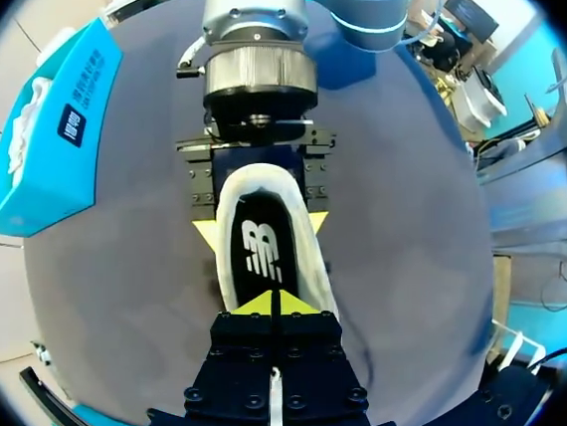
Query: 100 millimetres: is the black insole at column 260, row 251 farther than that from the camera? Yes or no?
Result: Yes.
Query: What is the distance between the camera and pixel column 238, row 249? A rough figure will do. Don't use digits.
Result: One hundred seventy-eight millimetres.
Query: How far does pixel column 210, row 278 lie from the point of view of this shot? A rough figure will do. Don't use digits.
Result: Two hundred fifteen millimetres.
Query: Give me the range from the camera to pixel column 251, row 81. A rough figure will do. Don't use digits.
Result: Eighty-three millimetres.
Query: What depth would a depth sensor at the camera report for pixel column 174, row 80? A rough figure will do. Don't use digits.
Result: Two hundred fifty-five millimetres.
Query: Please estimate how far pixel column 210, row 278 lies from the black insole at column 260, row 251. A rough figure will do. Don't use digits.
Result: Seventy-six millimetres.
Query: Where along the depth axis is pixel column 369, row 146, counting from the camera? A rough figure will do. Don't use digits.
Result: Two hundred fifty-four millimetres.
Query: Is pixel column 220, row 250 further away from the camera than pixel column 374, row 123? Yes or no?
Result: No.
